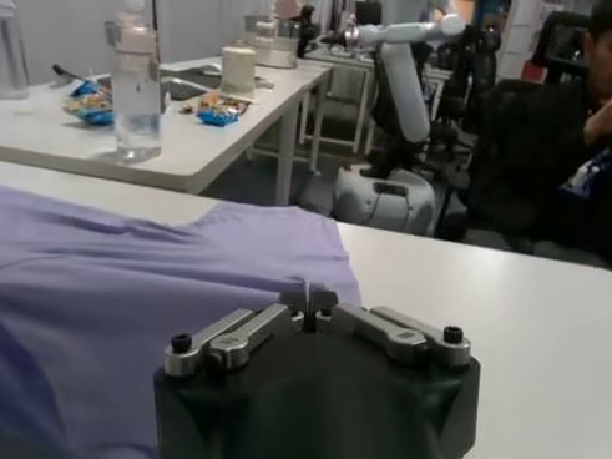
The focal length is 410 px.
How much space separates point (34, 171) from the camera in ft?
1.892

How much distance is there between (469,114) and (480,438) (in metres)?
3.549

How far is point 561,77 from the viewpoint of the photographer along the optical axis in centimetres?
133.6

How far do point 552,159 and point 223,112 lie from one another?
0.924 metres

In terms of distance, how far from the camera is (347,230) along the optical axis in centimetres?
52.0

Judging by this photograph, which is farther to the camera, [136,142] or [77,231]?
[136,142]

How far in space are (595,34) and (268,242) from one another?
47.32 inches

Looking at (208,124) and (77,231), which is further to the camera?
(208,124)

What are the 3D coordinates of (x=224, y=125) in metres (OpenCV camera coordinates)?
(-0.177, -0.228, 0.917)

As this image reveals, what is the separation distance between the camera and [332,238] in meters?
0.490

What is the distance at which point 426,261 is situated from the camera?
0.470 m

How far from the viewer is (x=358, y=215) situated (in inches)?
85.02

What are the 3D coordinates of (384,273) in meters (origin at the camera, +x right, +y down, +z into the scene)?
(0.084, 0.047, 0.437)

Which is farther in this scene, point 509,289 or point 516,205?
point 516,205

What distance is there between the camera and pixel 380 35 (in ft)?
5.800

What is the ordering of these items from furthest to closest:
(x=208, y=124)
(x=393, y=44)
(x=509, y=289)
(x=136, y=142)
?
(x=393, y=44)
(x=208, y=124)
(x=136, y=142)
(x=509, y=289)

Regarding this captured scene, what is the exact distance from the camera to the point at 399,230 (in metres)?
2.138

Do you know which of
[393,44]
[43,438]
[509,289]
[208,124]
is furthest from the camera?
[393,44]

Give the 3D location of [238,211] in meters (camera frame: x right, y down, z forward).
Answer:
(-0.085, -0.023, 0.529)

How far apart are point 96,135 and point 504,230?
3.436 feet

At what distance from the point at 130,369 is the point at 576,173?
1.300 metres

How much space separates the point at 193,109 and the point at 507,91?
101.4cm

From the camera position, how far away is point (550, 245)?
113.2 cm
